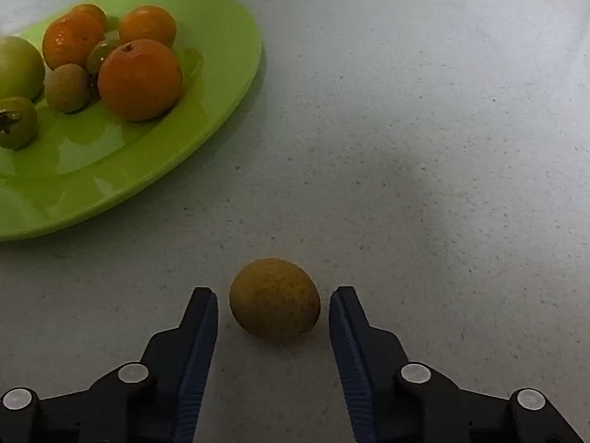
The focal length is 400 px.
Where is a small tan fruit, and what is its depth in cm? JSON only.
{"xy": [275, 301], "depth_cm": 11.3}
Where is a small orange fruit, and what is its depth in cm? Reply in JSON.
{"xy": [139, 76], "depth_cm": 16.8}
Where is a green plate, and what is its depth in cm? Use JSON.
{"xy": [85, 161], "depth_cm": 17.7}
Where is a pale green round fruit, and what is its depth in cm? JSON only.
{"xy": [10, 67], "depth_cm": 19.0}
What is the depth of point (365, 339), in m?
0.091
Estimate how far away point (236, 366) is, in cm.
12.2
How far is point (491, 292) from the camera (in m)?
0.128
